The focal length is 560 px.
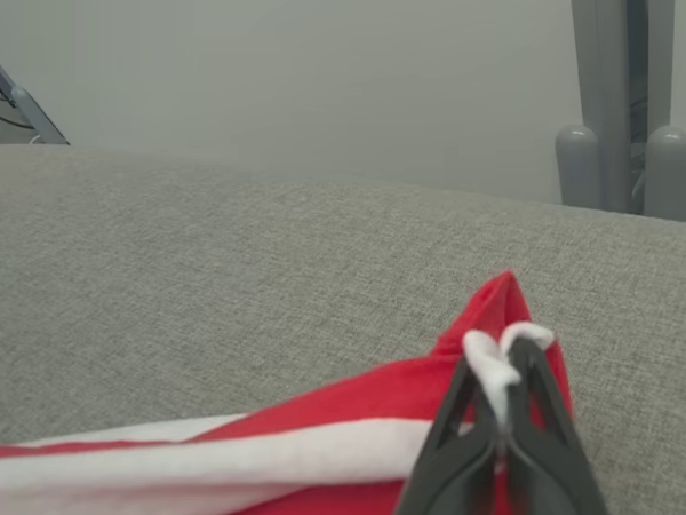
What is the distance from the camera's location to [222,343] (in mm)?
204

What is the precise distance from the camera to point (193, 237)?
0.276 metres

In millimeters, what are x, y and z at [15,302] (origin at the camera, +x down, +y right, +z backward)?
(21, -137, -282)

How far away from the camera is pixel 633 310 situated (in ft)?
0.496

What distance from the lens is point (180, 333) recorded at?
0.219 metres

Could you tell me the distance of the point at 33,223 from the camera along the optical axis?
0.355 m

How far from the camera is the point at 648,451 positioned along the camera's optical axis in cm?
11.5

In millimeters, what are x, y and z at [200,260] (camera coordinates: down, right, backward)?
(2, -57, -256)

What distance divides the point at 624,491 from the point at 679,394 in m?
0.031

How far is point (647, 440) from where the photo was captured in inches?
4.60

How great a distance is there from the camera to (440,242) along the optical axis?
21.1 centimetres

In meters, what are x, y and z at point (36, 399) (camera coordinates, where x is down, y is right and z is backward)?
(0.049, -0.101, -0.216)

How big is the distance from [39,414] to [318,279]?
0.098 meters

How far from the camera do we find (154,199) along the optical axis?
1.078 ft

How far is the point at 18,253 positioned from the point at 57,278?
53 millimetres
